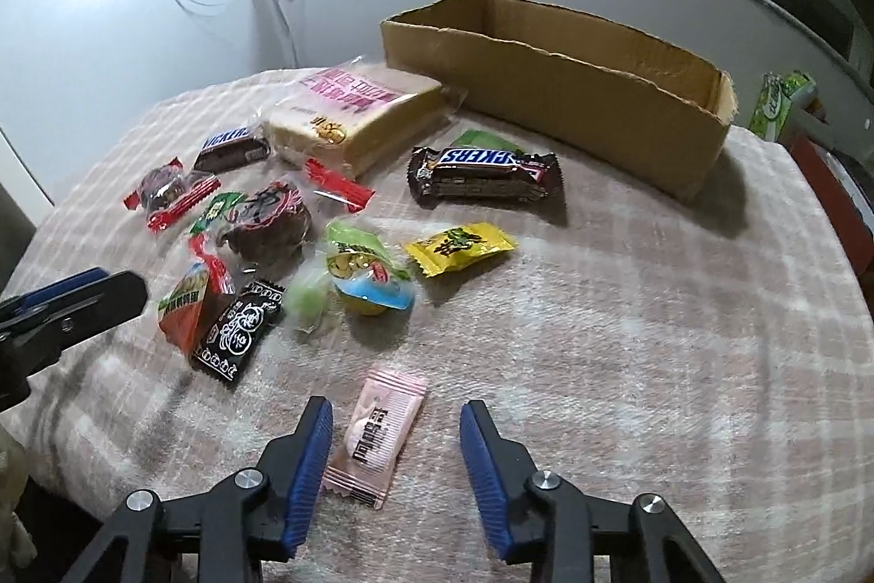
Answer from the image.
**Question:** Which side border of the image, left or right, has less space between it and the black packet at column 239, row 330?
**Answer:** left

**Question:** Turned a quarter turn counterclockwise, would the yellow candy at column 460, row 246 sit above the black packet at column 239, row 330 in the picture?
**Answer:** yes

